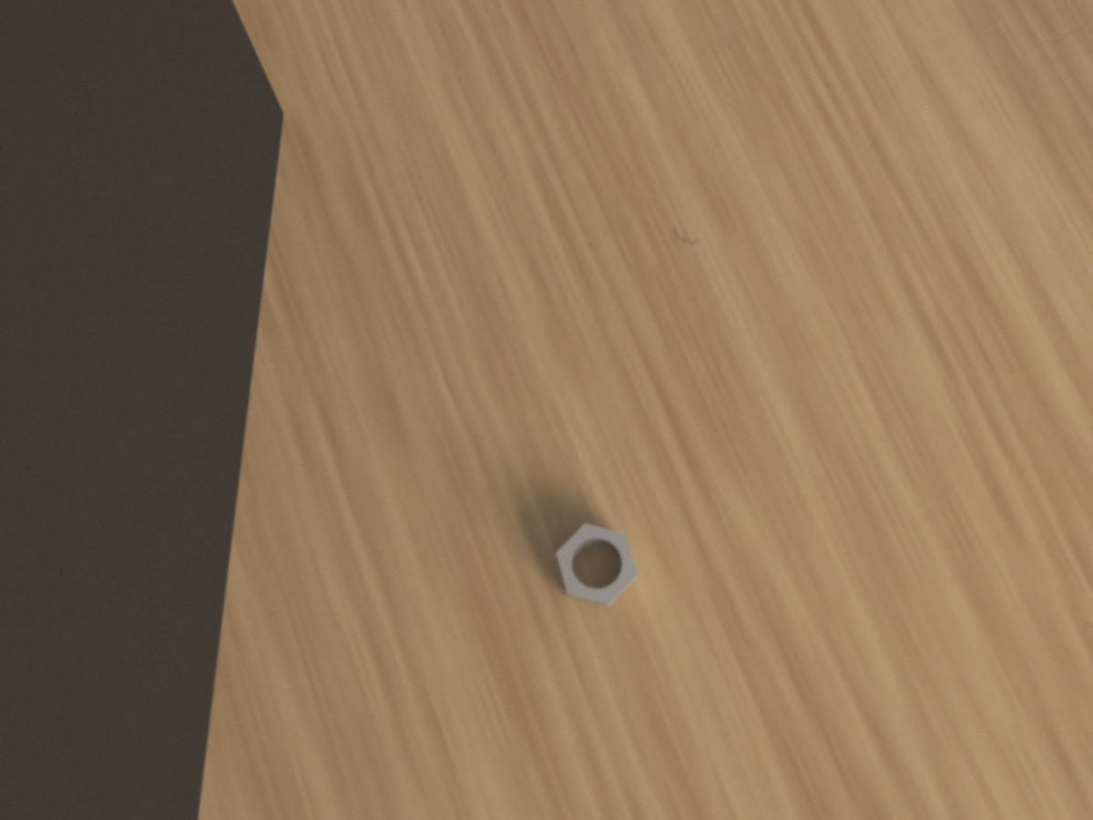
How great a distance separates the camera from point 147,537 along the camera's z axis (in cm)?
16.4

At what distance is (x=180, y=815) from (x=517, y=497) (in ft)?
0.256

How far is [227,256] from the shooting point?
0.196m

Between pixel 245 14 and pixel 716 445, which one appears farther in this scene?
pixel 245 14

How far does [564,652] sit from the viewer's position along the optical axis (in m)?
0.198

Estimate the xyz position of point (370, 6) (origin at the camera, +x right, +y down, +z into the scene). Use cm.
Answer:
(-3.8, -8.6, 23.6)

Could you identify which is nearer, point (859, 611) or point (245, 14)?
point (859, 611)

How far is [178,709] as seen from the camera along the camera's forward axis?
7.07 inches

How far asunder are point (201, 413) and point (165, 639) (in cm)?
3.7

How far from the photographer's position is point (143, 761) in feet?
0.542

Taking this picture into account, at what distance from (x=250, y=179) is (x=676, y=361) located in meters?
0.087

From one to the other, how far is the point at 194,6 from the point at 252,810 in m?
0.134

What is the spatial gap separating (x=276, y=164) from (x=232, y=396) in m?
0.053

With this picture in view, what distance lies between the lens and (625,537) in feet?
0.645

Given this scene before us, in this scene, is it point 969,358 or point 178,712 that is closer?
point 178,712

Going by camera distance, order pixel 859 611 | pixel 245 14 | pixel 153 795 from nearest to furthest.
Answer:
pixel 153 795
pixel 859 611
pixel 245 14

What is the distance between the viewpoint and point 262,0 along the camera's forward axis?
0.237 meters

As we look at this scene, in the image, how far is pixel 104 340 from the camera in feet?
0.481

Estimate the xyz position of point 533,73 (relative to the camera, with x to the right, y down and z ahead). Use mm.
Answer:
(-3, -70, 231)

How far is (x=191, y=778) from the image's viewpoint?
7.36 inches

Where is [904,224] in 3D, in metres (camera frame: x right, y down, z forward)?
(0.071, -0.037, 0.220)

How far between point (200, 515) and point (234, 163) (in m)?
0.063

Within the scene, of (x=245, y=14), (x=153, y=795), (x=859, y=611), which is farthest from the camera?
(x=245, y=14)
